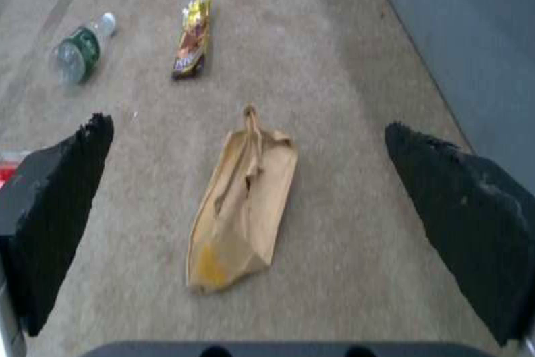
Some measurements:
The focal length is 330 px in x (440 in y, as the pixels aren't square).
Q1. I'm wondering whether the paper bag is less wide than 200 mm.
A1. yes

